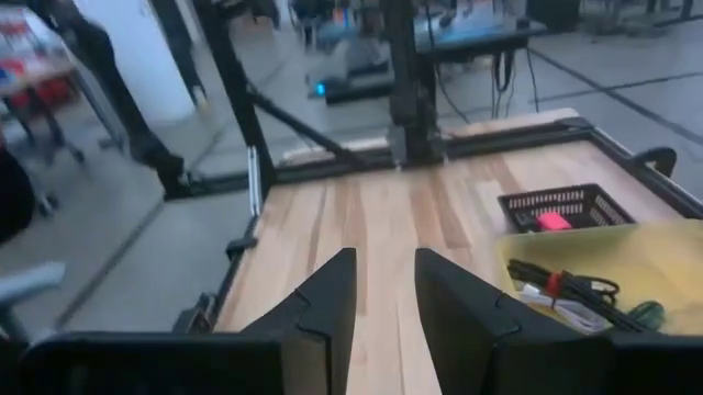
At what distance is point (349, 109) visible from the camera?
123.1 cm

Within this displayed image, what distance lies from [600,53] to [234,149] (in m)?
3.694

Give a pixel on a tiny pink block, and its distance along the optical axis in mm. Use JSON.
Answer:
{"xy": [551, 221], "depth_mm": 545}

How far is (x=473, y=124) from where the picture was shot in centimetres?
90.1

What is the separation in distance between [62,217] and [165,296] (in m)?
1.581

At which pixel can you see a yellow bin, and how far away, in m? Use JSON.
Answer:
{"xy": [601, 271], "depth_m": 0.486}

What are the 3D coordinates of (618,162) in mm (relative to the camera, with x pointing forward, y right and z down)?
(678, 510, -71)

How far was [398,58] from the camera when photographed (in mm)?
692

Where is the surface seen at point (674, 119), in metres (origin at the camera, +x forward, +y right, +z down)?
(2.396, 2.184, -0.548)

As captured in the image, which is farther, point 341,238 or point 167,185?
point 167,185

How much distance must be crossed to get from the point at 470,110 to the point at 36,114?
3.958 m

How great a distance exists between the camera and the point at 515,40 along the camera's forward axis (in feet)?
3.634

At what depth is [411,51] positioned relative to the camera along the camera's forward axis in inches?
26.90

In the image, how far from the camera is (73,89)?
4.040m

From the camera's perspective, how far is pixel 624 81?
2.938m

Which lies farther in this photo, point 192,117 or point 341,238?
point 192,117

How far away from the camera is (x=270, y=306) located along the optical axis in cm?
54.3

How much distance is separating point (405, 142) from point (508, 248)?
368 millimetres

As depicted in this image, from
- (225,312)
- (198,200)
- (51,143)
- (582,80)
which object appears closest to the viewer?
(225,312)
